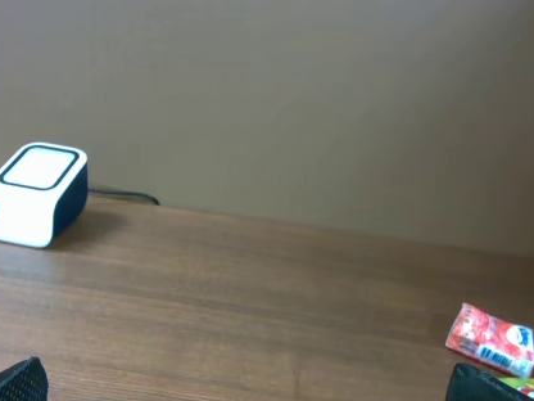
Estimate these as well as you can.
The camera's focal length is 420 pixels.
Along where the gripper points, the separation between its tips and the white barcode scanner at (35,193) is 0.363 m.
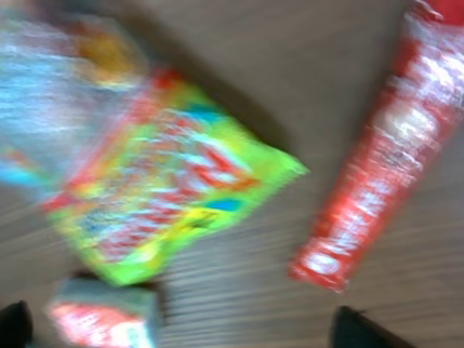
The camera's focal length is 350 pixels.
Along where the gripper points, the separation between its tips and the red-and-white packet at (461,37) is 0.066 m.
